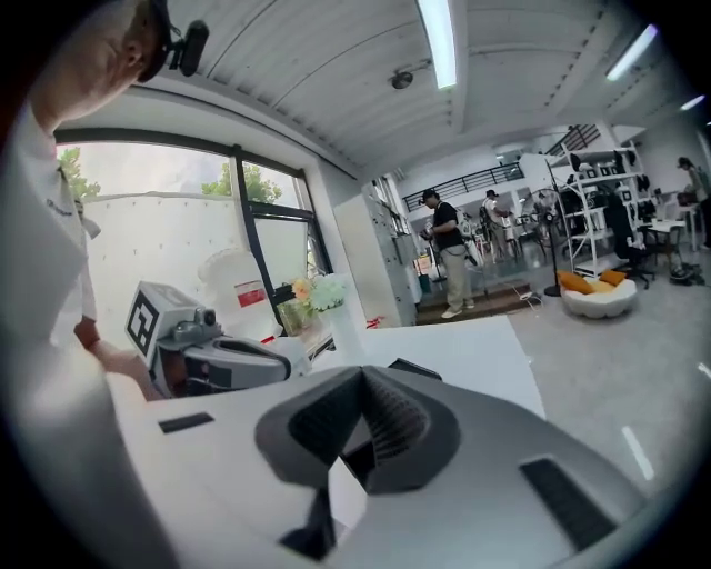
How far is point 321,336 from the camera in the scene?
191.1 cm

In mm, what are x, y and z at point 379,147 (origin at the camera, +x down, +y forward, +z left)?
(-2233, 2285, -298)

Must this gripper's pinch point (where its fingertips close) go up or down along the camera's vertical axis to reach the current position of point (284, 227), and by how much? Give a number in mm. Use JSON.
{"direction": "up", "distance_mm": 679}

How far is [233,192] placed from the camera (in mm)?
1173

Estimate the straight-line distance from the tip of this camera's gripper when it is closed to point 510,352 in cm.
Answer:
51.7

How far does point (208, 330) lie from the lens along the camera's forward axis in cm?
15.9

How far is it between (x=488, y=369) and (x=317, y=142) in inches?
102.46

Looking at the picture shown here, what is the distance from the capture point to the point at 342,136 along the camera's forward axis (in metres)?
1.858

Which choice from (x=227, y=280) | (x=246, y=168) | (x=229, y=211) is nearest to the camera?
(x=227, y=280)

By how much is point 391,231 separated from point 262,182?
1713 millimetres

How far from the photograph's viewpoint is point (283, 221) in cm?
169.3

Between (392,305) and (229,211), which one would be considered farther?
(392,305)

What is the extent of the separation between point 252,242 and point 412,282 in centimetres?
220.1

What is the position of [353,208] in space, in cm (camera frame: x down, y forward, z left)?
(-82.1, 172.8, 7.9)

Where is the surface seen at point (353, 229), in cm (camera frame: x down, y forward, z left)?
(-59.5, 178.2, 8.0)

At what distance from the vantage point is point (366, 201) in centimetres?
168.8

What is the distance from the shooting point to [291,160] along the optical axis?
171.2 cm

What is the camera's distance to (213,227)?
1.011 metres

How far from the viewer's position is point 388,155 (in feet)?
8.061

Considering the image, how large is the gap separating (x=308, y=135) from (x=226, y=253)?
192.1 cm

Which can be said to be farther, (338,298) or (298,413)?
(338,298)

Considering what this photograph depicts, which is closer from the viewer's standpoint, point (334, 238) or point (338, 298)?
point (338, 298)

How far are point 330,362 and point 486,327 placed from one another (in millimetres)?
622

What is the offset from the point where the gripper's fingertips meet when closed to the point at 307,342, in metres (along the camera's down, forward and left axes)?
(0.591, 1.611, 0.580)

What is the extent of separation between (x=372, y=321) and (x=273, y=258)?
4.033 ft

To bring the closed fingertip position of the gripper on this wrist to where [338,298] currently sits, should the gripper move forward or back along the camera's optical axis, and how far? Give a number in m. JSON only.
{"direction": "forward", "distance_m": 0.371}

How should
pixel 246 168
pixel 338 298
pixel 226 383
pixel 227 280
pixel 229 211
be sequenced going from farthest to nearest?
pixel 246 168, pixel 229 211, pixel 227 280, pixel 338 298, pixel 226 383
